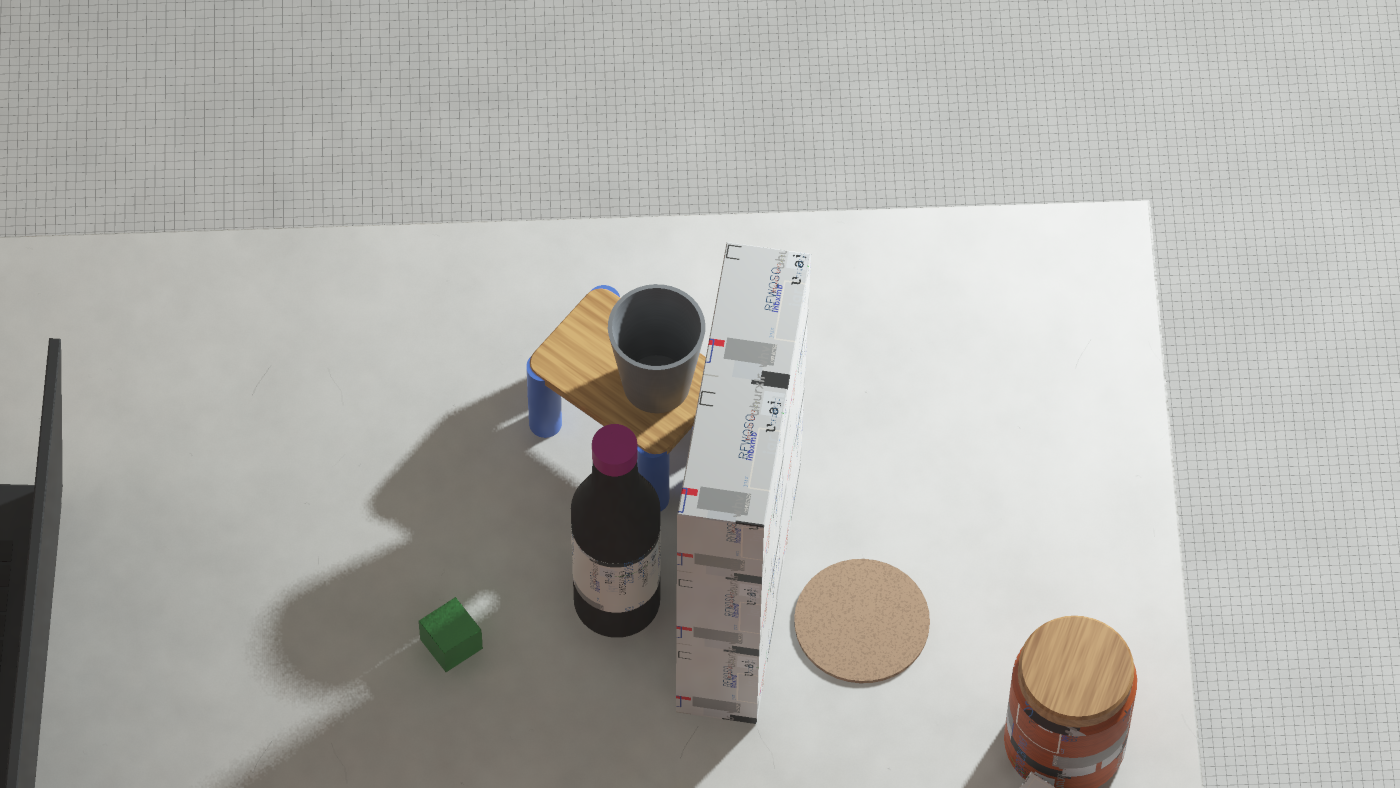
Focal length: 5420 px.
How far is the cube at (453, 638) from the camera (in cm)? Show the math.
True size ~ 4.0 cm
Opposite edges: (435, 610), (466, 658)
Apparent size = sqrt((466 - 435)**2 + (658 - 610)**2) = 57 px
Distance from the camera = focal length * true size / apparent size = 5420 * 4.0 / 57 = 380.4 cm
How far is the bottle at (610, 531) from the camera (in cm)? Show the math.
True size ~ 5.9 cm
Opposite edges: (571, 531), (660, 531)
Apparent size = 660 - 571 = 89 px
Distance from the camera = focal length * true size / apparent size = 5420 * 5.9 / 89 = 359.3 cm
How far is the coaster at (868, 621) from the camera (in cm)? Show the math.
True size ~ 9.3 cm
Opposite edges: (794, 621), (929, 621)
Apparent size = 929 - 794 = 135 px
Distance from the camera = focal length * true size / apparent size = 5420 * 9.3 / 135 = 373.4 cm
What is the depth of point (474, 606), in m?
3.741
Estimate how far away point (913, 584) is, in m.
3.746
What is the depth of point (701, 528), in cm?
345.0
